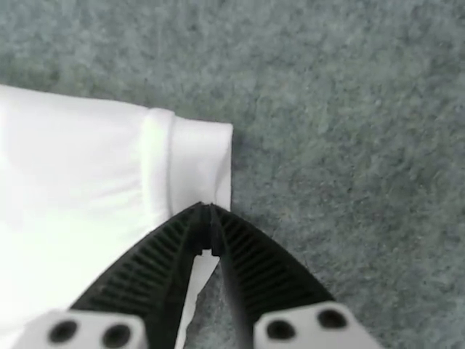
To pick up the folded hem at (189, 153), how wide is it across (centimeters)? The true width of the folded hem at (189, 153) is 2.1 cm.
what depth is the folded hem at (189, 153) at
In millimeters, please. Relative to the camera, the folded hem at (189, 153) sits at a depth of 110 mm.
